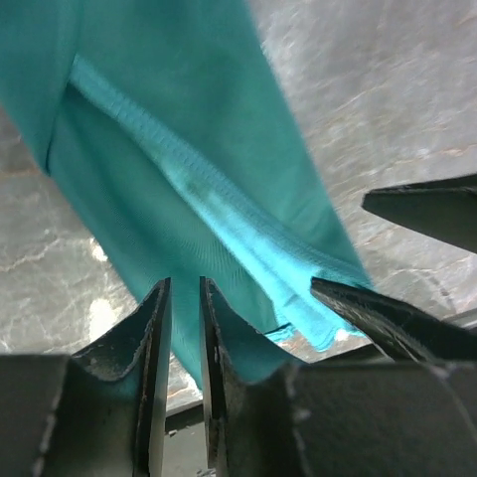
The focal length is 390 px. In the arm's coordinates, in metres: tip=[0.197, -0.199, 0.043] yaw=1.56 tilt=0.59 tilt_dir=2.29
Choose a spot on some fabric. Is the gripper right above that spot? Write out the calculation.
Fabric: pixel (148, 104)
Going straight down, the gripper lands at: (156, 256)
Error right in the picture: about 0.001 m
Error up in the picture: about 0.063 m
Picture right, in the arm's axes = (cos(yaw), sin(yaw)) = (cos(1.56), sin(1.56)) = (0.011, 1.000)
Picture up, in the arm's axes = (-sin(yaw), cos(yaw)) = (-1.000, 0.011)
Move = error right * picture right + error up * picture up = 0.001 * (0.011, 1.000) + 0.063 * (-1.000, 0.011) = (-0.063, 0.002) m
Target = tip + move = (0.197, -0.199) + (-0.063, 0.002) = (0.134, -0.197) m
Distance to move = sqrt((-0.063)^2 + 0.002^2) = 0.063 m
Lined up (within 0.02 m)? 0.063 >= 0.02, so no
